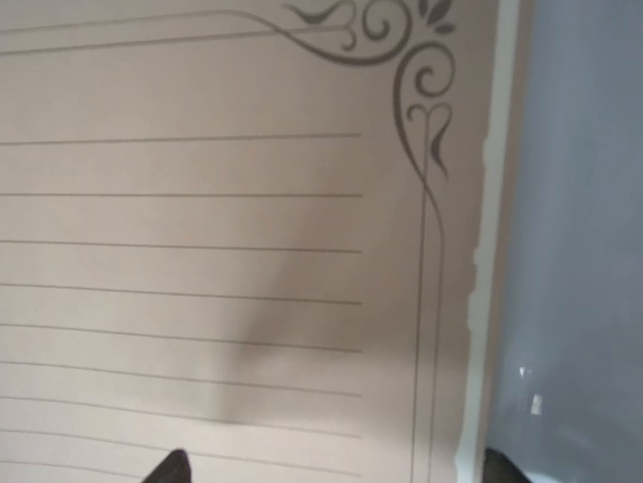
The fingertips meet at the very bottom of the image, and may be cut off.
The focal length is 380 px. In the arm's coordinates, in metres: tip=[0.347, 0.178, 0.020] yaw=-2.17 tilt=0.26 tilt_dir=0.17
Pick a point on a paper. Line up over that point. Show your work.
Paper: at (146, 186)
Going straight down, the gripper lands at: (338, 451)
Offset right in the picture ~ -0.046 m
Offset up in the picture ~ 0.064 m
Picture right, in the arm's axes = (cos(yaw), sin(yaw)) = (cos(-2.17), sin(-2.17)) = (-0.564, -0.826)
Picture up, in the arm's axes = (-sin(yaw), cos(yaw)) = (0.826, -0.564)
Move = offset right * picture right + offset up * picture up = -0.046 * (-0.564, -0.826) + 0.064 * (0.826, -0.564) = (0.079, 0.002) m
Goal = tip + move = (0.347, 0.178) + (0.079, 0.002) = (0.426, 0.180) m
Distance to move = sqrt(0.079**2 + 0.002**2) = 0.079 m
Lined up before the move (within 0.02 m)? 0.079 >= 0.02, so no
